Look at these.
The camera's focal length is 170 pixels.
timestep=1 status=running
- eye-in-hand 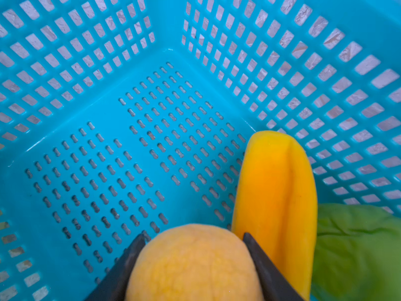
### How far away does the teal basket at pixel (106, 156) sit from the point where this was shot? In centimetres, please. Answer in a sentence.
The depth is 15.1 cm.

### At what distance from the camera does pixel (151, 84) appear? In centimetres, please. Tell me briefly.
Roughly 17.3 cm from the viewpoint.

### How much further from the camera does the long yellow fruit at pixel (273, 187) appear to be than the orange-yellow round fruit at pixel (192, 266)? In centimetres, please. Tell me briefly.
4.4 cm, approximately.

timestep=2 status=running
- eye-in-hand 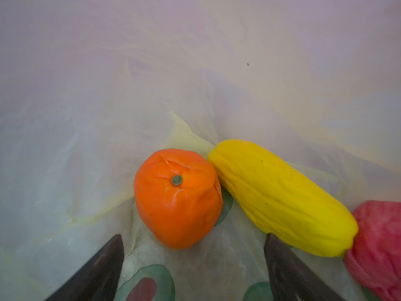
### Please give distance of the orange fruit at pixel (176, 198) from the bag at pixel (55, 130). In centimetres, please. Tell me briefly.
Close to 24.2 cm.

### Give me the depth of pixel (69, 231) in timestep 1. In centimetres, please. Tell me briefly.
Somewhere near 13.3 cm.

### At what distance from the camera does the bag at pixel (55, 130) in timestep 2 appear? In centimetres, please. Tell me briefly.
Close to 24.1 cm.

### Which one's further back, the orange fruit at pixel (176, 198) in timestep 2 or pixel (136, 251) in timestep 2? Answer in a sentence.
Pixel (136, 251) in timestep 2 is the more distant one.

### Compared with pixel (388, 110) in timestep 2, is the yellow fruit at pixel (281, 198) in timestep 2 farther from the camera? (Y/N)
N

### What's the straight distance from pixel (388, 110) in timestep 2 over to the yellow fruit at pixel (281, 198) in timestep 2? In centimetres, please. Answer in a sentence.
They're about 25.1 cm apart.

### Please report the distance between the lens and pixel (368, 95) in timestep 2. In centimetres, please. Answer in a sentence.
Pixel (368, 95) in timestep 2 sits about 26.8 cm away.

